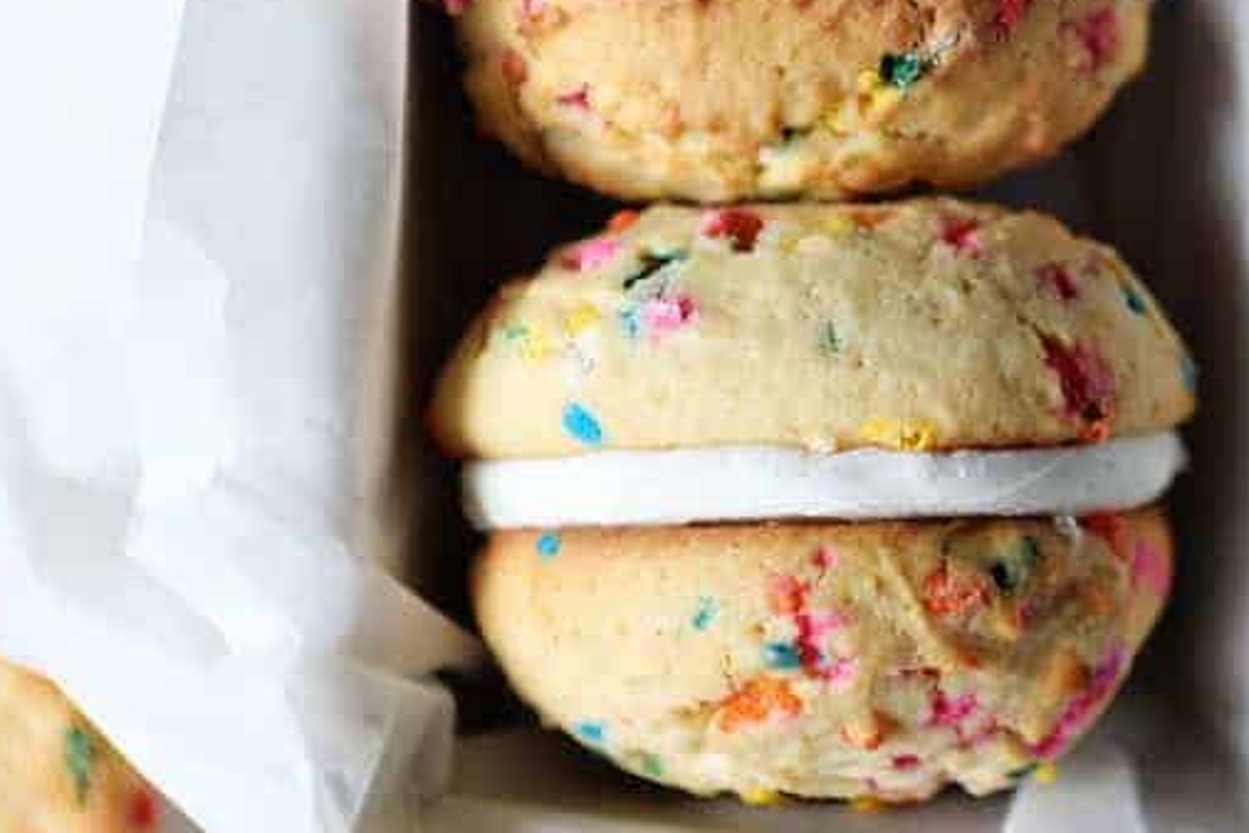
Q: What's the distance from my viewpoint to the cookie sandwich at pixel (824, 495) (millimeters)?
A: 391 mm
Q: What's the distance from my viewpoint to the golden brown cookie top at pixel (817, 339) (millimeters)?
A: 394 mm
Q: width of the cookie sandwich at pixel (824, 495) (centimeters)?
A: 6.9 cm
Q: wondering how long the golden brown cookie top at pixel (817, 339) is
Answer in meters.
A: 0.070 m
